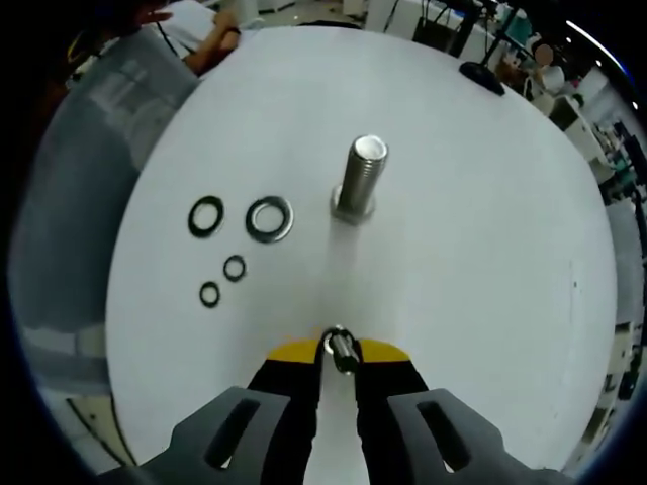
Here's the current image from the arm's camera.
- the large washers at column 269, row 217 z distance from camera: 15.0 centimetres
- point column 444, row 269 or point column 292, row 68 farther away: Point column 292, row 68
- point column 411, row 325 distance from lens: 13.5 centimetres
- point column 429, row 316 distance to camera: 13.7 centimetres
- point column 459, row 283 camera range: 14.4 centimetres
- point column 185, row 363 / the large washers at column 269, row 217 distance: 13.3 centimetres
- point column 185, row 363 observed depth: 11.8 centimetres
